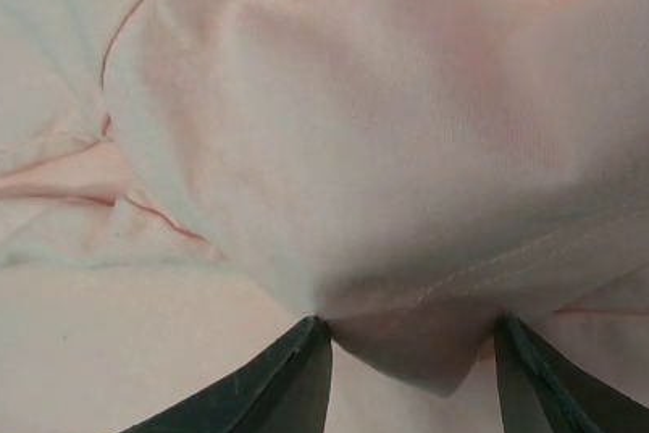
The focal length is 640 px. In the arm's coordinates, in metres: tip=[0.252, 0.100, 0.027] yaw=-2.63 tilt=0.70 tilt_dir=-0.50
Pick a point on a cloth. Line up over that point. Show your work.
Cloth: at (215, 99)
Going straight down, the gripper lands at: (415, 327)
Offset right in the picture ≈ -0.049 m
Offset up in the picture ≈ 0.052 m
Picture right, in the arm's axes = (cos(yaw), sin(yaw)) = (cos(-2.63), sin(-2.63)) = (-0.872, -0.490)
Picture up, in the arm's axes = (-sin(yaw), cos(yaw)) = (0.490, -0.872)
Move = offset right × picture right + offset up × picture up = -0.049 × (-0.872, -0.490) + 0.052 × (0.490, -0.872) = (0.068, -0.021) m
New position = tip + move = (0.252, 0.100) + (0.068, -0.021) = (0.320, 0.079) m
Distance to move = √(0.068² + (-0.021)²) = 0.071 m
Lined up already (within 0.02 m)? 0.071 ≥ 0.02, so no
